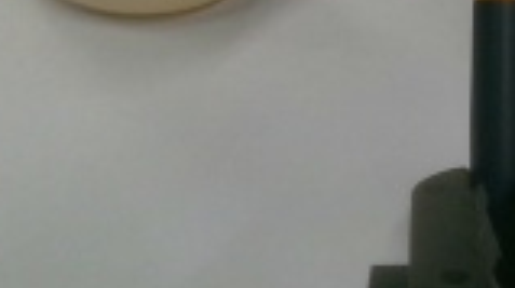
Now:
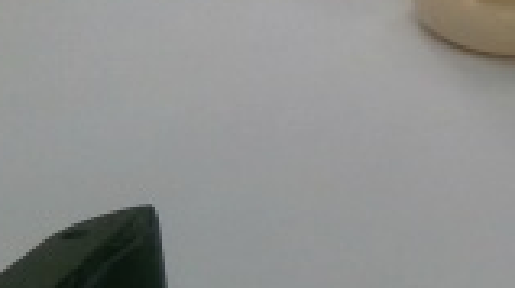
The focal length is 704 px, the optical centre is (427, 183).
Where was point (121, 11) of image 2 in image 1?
out of view
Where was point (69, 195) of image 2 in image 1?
out of view
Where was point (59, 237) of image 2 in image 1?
on the gripper
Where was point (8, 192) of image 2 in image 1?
out of view
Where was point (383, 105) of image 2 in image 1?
out of view
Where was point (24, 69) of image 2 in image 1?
out of view
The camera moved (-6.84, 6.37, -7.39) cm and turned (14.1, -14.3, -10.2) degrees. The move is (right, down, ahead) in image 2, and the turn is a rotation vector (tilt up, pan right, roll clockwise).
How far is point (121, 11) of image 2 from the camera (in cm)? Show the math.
In image 1: out of view, so can't triangulate
Depth by eye ≈ 37.9 cm
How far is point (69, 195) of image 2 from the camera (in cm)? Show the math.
In image 1: out of view, so can't triangulate
Depth by eye ≈ 25.2 cm
